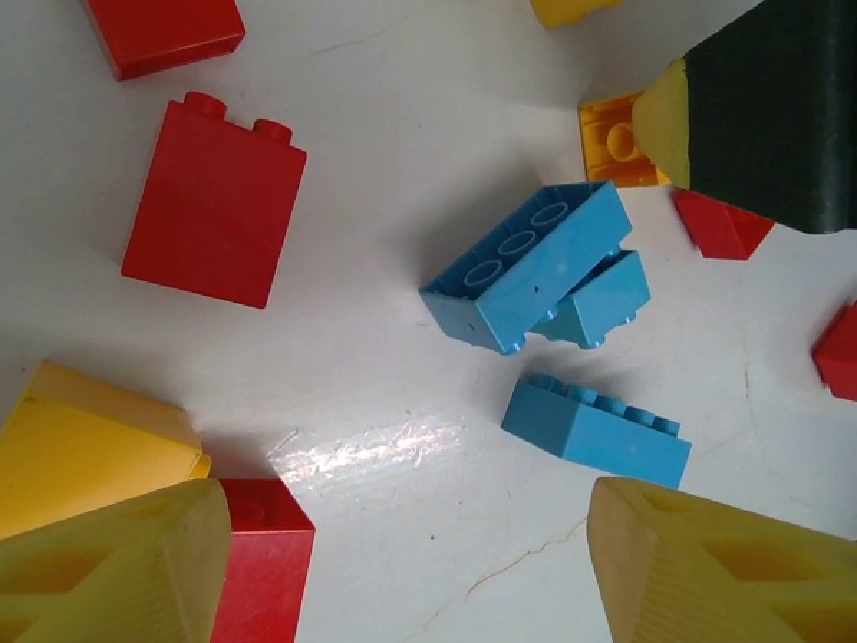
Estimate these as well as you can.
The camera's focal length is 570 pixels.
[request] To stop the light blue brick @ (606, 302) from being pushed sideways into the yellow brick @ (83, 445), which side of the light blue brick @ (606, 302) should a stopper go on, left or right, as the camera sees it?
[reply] Left
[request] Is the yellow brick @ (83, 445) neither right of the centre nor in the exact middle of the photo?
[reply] Yes
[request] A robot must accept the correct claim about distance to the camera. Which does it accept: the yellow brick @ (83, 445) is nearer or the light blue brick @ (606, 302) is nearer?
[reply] The yellow brick is nearer
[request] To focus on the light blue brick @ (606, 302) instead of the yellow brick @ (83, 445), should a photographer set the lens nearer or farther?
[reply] Farther
